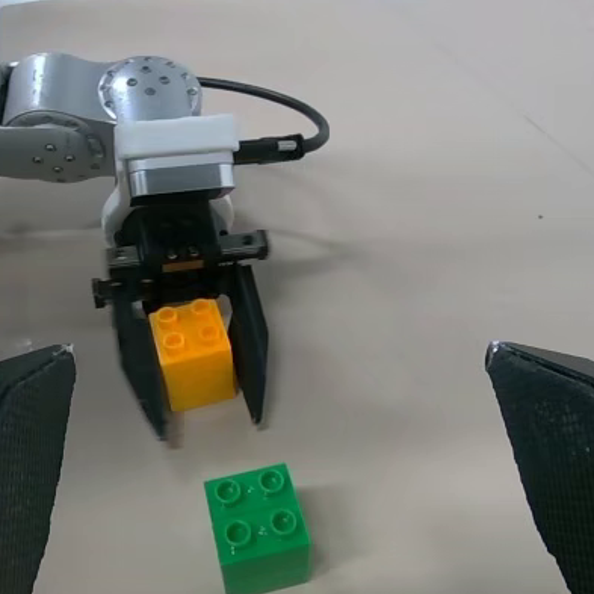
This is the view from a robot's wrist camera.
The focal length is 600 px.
Operator: I need the length of the orange-yellow cube seen at (191, 336). Give it in centimetres. Number only.
Robot: 4.6
Operator: How wide does the hand have to open to take the green cube seen at (260, 535) in centimetres? Number only.
Robot: 2.9
Operator: The orange-yellow cube seen at (191, 336) to the green cube seen at (260, 535), how far in centimetres? Number only.
Robot: 9.2
Operator: Looking at this picture, how long is the green cube seen at (260, 535) in centimetres? Number only.
Robot: 4.3
Operator: I'm curious how wide the orange-yellow cube seen at (191, 336) is. Give it in centimetres. Number only.
Robot: 2.9
Operator: distance from camera to the green cube seen at (260, 535) in centimetres? Number only.
Robot: 19.0
